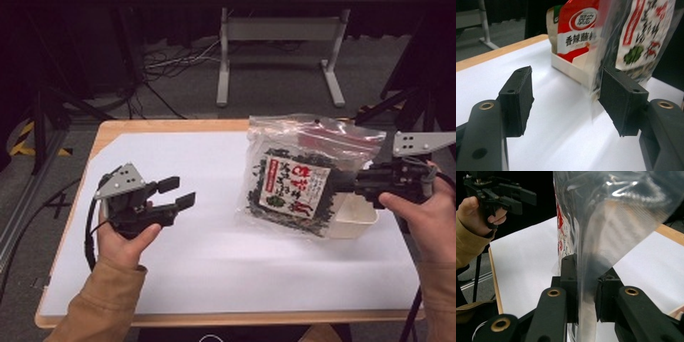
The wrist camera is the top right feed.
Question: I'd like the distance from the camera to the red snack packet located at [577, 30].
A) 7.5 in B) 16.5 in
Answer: B

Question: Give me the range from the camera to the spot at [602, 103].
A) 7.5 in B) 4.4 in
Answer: B

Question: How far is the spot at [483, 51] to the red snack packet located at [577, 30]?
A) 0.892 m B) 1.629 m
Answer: B

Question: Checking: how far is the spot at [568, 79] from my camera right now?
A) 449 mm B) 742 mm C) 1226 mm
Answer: A

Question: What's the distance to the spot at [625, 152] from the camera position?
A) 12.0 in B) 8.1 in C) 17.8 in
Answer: A

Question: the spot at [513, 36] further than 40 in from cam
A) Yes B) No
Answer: A

